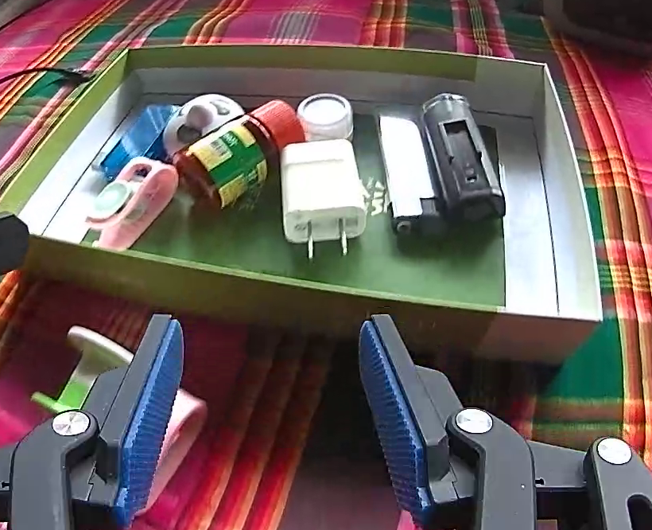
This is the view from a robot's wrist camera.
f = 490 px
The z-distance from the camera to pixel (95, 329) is 19 cm.
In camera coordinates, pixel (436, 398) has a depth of 9 cm.
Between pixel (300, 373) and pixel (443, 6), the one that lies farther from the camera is pixel (443, 6).
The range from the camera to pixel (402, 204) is 20 cm.
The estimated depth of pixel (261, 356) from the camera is 18 cm.
